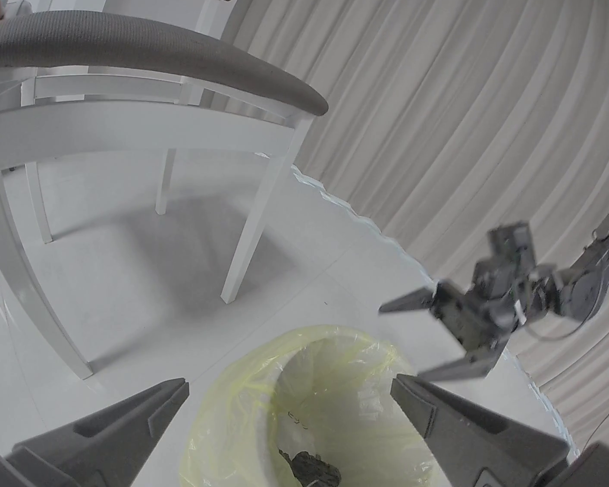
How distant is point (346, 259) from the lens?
905mm

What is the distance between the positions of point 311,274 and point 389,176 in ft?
2.73

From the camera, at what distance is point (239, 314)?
480 millimetres

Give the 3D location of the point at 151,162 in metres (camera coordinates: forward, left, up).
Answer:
(0.821, 0.654, 0.370)

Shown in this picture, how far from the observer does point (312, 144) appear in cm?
140.0

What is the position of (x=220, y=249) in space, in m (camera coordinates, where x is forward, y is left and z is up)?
(0.616, 0.241, -0.013)

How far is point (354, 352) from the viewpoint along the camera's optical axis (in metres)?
0.27

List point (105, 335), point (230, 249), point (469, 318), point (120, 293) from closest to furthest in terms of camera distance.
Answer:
point (469, 318) → point (105, 335) → point (120, 293) → point (230, 249)

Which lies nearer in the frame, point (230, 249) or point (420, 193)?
point (230, 249)

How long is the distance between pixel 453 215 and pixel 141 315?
4.483 ft

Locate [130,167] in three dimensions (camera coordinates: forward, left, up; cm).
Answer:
(72.8, 68.5, 32.7)

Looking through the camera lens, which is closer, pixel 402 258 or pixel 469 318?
pixel 469 318

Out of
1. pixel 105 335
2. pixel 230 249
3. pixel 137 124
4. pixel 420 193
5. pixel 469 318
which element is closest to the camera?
pixel 137 124

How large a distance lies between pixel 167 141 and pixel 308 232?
2.535 feet

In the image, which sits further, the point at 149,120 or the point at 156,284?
the point at 156,284

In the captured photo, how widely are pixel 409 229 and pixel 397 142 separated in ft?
1.58

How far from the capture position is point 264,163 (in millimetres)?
1395

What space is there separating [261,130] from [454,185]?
117.0 centimetres

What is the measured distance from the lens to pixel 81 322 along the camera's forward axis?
28.0 cm

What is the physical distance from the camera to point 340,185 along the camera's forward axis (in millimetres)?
1384

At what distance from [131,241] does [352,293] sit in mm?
688

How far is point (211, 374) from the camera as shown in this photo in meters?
0.35

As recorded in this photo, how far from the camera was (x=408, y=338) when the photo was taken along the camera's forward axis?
696mm
